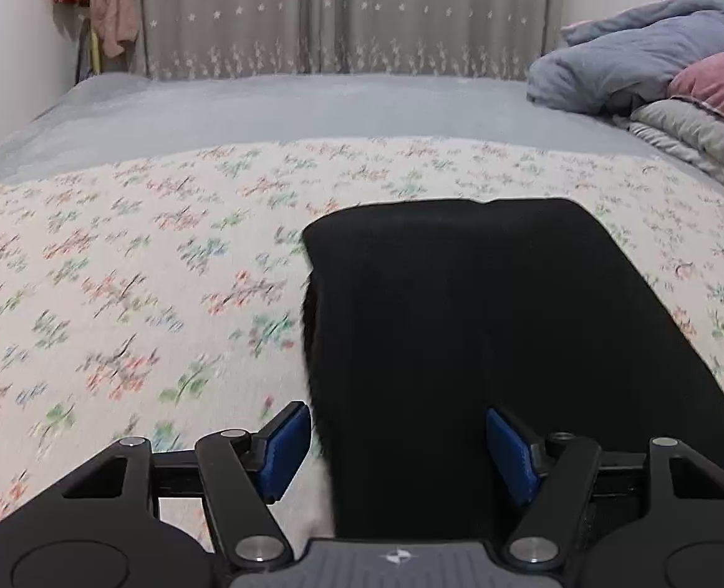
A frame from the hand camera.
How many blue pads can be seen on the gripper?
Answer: There are two blue pads.
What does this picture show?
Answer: A gripper with blue pads reaches toward a folded black cloth-like item lying on a bed with a flowery cover, with curtains and piled bedding behind.
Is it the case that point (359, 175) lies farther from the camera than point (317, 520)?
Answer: Yes.
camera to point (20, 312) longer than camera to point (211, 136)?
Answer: No.
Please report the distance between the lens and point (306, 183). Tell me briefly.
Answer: Its depth is about 18.4 in.
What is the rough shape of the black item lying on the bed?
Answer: Roughly rectangular, with rounded corners
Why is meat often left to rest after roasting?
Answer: Resting helps the meat keep more of its juices when it is cut.
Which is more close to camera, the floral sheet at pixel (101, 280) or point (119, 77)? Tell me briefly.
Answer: The floral sheet at pixel (101, 280), I think.
